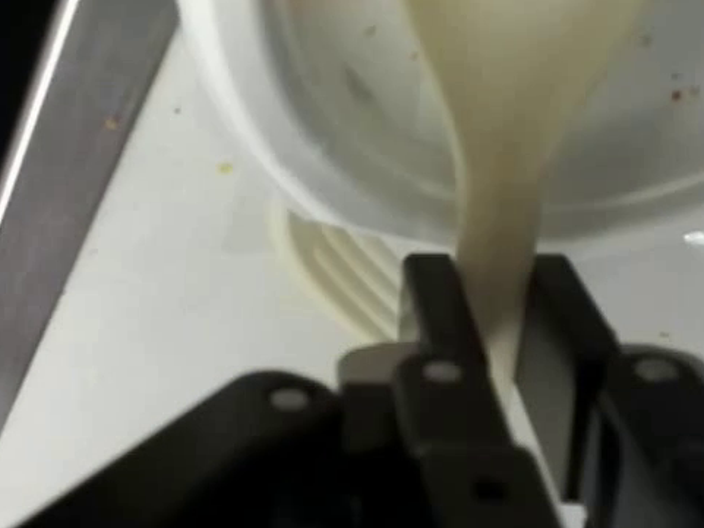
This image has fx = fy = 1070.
depth offset pixel (666,8) relative to pixel (450,291) (millimetres):
29
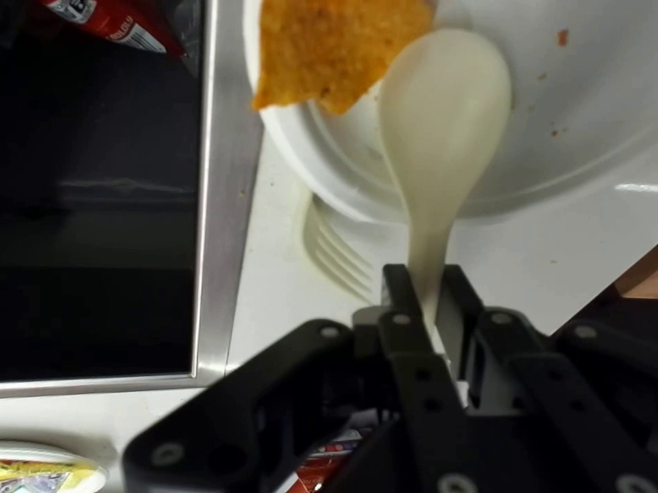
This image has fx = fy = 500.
depth offset the bin at pixel (225,206) relative to pixel (321,65) (millimetres):
47
